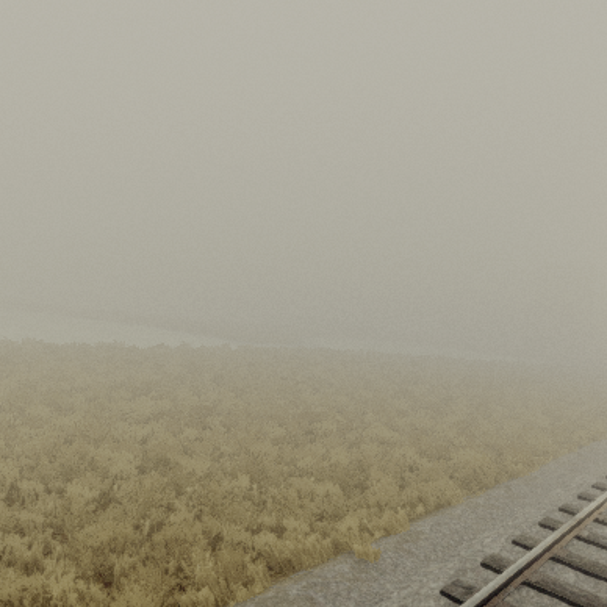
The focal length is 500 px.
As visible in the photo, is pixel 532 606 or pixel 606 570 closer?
pixel 532 606

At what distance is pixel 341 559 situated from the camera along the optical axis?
6.69 m

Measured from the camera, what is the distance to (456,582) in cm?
580

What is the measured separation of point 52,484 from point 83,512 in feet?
4.74

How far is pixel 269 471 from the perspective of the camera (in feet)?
32.5

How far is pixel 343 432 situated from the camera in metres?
14.5

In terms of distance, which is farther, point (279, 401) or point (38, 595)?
point (279, 401)

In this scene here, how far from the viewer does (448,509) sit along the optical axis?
900cm

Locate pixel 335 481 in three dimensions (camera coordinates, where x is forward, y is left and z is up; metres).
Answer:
(9.87, -0.64, -3.60)

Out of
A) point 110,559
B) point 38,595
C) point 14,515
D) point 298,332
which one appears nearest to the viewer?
point 38,595

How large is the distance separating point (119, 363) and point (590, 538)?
1849cm

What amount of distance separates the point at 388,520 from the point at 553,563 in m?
2.35

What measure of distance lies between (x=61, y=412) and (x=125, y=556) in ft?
27.9

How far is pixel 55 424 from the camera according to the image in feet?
38.6

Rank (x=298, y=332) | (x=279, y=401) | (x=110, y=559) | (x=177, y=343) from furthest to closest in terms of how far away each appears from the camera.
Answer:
1. (x=298, y=332)
2. (x=177, y=343)
3. (x=279, y=401)
4. (x=110, y=559)

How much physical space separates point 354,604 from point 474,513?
3.93 metres

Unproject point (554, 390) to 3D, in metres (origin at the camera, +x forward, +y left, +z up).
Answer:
(29.67, -15.00, -5.32)

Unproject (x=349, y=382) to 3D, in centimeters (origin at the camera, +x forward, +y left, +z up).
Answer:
(2377, -221, -389)

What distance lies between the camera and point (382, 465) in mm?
11682

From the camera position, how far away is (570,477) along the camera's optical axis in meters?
11.4

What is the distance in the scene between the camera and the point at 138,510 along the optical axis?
7742 millimetres

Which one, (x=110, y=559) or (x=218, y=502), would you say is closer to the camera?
(x=110, y=559)
